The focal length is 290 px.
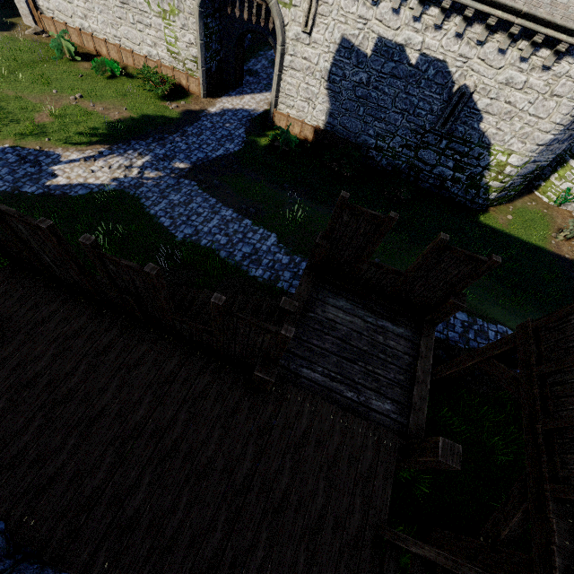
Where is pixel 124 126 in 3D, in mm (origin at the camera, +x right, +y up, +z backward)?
(-8951, 8852, -15781)

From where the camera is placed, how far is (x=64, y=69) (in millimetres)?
18109

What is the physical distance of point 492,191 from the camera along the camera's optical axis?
1717 cm

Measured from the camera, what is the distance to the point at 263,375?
14.4ft

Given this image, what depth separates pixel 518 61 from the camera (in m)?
12.7

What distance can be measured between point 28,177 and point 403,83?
18773mm

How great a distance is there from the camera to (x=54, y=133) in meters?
15.0

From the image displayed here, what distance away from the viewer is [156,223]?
12680 millimetres

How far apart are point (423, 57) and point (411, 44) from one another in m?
0.86

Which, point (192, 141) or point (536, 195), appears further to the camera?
point (536, 195)

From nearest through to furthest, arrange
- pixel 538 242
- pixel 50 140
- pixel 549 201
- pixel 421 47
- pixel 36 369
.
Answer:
1. pixel 36 369
2. pixel 421 47
3. pixel 50 140
4. pixel 538 242
5. pixel 549 201

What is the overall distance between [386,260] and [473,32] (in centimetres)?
1066

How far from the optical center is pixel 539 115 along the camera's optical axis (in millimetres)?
13758

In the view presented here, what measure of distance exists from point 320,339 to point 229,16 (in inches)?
845

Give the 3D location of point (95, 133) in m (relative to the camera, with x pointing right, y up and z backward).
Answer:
(-10.39, 8.34, -15.57)

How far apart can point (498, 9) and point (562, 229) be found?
14.1 meters

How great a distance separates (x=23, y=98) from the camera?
16000 millimetres

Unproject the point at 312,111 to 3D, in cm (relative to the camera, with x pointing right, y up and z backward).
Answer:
(156, 1069, -1750)

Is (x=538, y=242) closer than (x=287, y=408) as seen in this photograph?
No

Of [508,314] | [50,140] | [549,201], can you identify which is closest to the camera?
[508,314]

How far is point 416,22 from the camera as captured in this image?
1295 centimetres

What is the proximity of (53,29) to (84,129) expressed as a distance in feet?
36.4

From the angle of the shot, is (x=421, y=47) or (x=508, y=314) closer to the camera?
(x=508, y=314)
